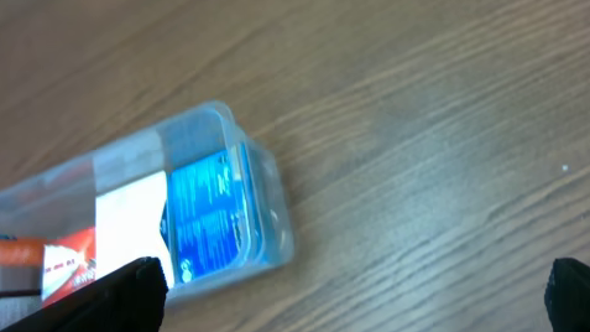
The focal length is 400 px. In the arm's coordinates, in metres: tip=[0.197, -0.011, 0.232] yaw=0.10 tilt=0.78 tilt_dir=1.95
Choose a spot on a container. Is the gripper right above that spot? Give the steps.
Container: pixel (79, 196)
Where the gripper would land: (433, 270)
Error right in the picture ≈ -0.332 m
Error up in the picture ≈ 0.065 m
Picture right, in the arm's axes = (cos(yaw), sin(yaw)) = (cos(0.10), sin(0.10)) = (0.995, 0.100)
Picture up, in the arm's axes = (-sin(yaw), cos(yaw)) = (-0.100, 0.995)
Move = error right · picture right + error up · picture up = -0.332 · (0.995, 0.100) + 0.065 · (-0.100, 0.995) = (-0.337, 0.031) m
New position = tip + move = (0.197, -0.011) + (-0.337, 0.031) = (-0.140, 0.020) m
Distance to move = √((-0.337)² + 0.031²) = 0.338 m
Lined up (within 0.02 m)? 0.338 ≥ 0.02, so no
